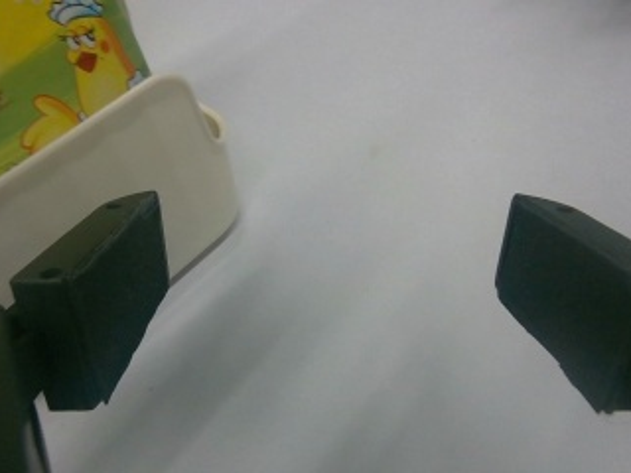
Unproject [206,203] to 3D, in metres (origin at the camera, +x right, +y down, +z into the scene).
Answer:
(-0.046, -0.014, 0.179)

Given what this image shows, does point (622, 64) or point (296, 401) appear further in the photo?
point (622, 64)

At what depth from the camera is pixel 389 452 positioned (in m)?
0.142

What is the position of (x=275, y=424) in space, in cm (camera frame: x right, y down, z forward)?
(-1.4, 6.7, 15.1)

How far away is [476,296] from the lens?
0.172m

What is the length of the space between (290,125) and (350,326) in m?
0.135

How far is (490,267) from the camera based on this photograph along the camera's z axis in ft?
0.589

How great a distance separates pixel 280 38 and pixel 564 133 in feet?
0.686

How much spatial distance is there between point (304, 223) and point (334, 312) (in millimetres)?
49

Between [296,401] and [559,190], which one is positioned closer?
[296,401]

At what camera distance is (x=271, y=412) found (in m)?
0.154

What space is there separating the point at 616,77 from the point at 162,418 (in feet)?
0.957

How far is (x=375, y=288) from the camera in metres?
0.179

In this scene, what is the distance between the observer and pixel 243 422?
153 millimetres

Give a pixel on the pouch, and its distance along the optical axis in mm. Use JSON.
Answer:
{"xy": [4, 79], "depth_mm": 126}

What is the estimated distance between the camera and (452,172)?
0.704 ft

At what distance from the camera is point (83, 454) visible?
15.2cm

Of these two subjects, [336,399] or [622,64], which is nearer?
[336,399]
